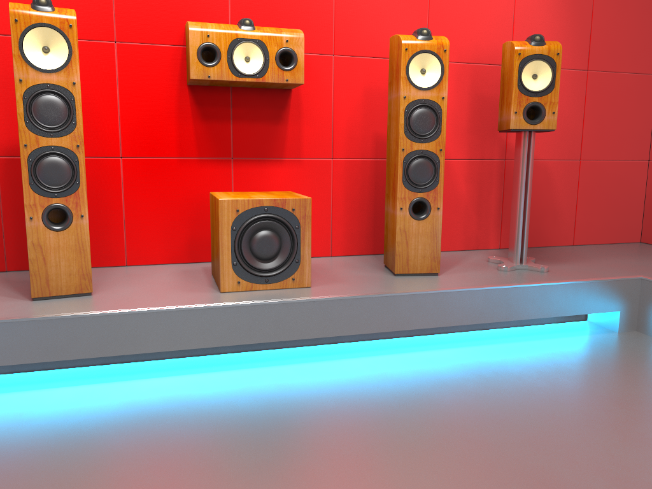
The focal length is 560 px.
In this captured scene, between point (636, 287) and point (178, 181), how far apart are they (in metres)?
2.13

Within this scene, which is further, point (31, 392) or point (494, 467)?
point (31, 392)

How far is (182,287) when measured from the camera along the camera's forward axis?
2.24 metres

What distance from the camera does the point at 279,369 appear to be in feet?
6.77

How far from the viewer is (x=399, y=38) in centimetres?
235

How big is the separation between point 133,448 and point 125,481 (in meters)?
0.16

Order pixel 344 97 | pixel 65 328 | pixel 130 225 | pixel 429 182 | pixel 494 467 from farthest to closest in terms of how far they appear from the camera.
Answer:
1. pixel 344 97
2. pixel 130 225
3. pixel 429 182
4. pixel 65 328
5. pixel 494 467

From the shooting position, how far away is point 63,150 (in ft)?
6.51

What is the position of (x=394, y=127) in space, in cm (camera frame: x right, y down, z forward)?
(30, -51, 245)

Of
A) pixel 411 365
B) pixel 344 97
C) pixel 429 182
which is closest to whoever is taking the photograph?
pixel 411 365

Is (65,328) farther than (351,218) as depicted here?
No

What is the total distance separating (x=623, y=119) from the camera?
330cm

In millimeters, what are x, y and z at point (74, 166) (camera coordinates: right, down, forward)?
(-892, -277, 2004)

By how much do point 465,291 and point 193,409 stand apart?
1.15m

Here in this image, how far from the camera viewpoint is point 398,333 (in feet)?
7.97

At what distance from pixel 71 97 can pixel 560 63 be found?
1.99 meters

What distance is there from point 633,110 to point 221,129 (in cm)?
240

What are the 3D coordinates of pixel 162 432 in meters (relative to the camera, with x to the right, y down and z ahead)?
(-0.46, 0.53, 1.60)

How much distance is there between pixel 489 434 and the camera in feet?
5.26

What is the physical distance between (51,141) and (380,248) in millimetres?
1653

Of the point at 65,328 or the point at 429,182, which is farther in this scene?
the point at 429,182

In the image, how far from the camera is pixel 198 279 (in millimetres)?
2385

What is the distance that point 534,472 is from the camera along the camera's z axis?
1413 millimetres
